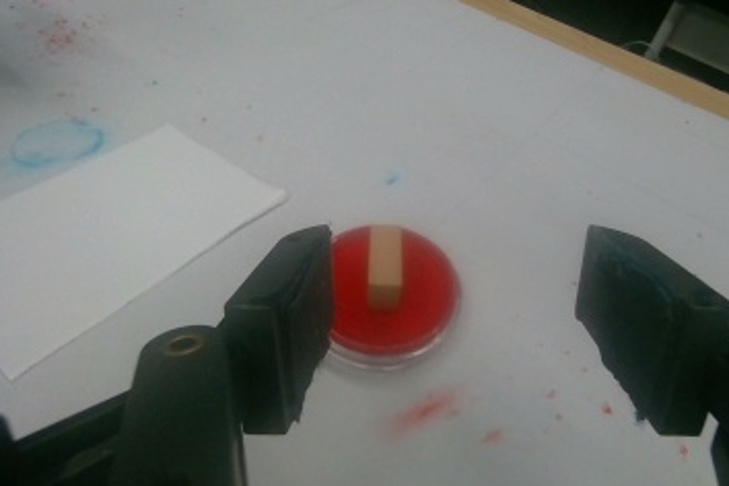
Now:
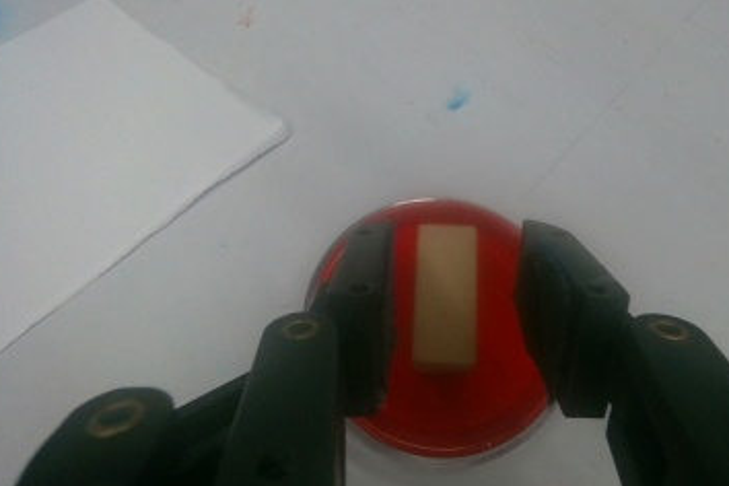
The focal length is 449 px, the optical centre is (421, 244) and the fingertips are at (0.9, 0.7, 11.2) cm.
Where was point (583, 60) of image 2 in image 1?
[471, 156]
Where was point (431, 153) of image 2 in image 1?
[376, 206]
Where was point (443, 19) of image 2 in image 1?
[383, 135]
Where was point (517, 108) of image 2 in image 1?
[430, 182]
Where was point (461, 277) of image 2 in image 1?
[393, 250]
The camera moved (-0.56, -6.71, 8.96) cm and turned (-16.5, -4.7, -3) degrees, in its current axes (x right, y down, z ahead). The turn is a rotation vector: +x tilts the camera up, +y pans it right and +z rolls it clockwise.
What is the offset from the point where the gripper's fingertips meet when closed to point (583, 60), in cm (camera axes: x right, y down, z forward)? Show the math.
Same point in image 1: (471, 156)
Lens distortion: small
Corrected for the turn = (471, 156) rotated by (16.5, 4.7, 3) degrees = (525, 11)
Disparity in x = 525 - 583 = -58 px
Pixels from centre = 525 - 421 = 104 px
Depth = (focal length · move right - pixels from centre · move ahead) / disparity = (449 · (-0.56) - 104 · 8.96) / (-58) = (-251.44 - 931.84) / (-58) = -1183.28 / (-58) = 20.4 cm
Right of the camera = (x - centre x) · depth / focal length = (583 - 421) · 20.4 / 449 = 7.4 cm
Down from the camera = (y - centre y) · depth / focal length = (60 - 244) · 20.4 / 449 = -8.4 cm
From the fingertips = (right, down, depth) - fingertips = (7.4, -8.4, 20.4) - (0.9, 0.7, 11.2) = (6.5, -9.1, 9.2) cm
Is that point where the fingertips would close? no
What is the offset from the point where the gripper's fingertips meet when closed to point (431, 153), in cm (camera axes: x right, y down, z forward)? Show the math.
Same point in image 1: (376, 206)
Lens distortion: small
Corrected for the turn = (376, 206) rotated by (16.5, 4.7, 3) degrees = (417, 68)
Disparity in y = 68 - 153 = -85 px
Pixels from centre = 68 - 244 = -176 px
Depth = (focal length · move down - pixels from centre · move ahead) / disparity = (449 · (-6.71) - (-176) · 8.96) / (-85) = (-3012.79 - (-1576.96)) / (-85) = -1435.83 / (-85) = 16.9 cm
Right of the camera = (x - centre x) · depth / focal length = (431 - 421) · 16.9 / 449 = 0.4 cm
Down from the camera = (y - centre y) · depth / focal length = (153 - 244) · 16.9 / 449 = -3.4 cm
From the fingertips = (right, down, depth) - fingertips = (0.4, -3.4, 16.9) - (0.9, 0.7, 11.2) = (-0.5, -4.1, 5.7) cm
Is that point where the fingertips would close? no
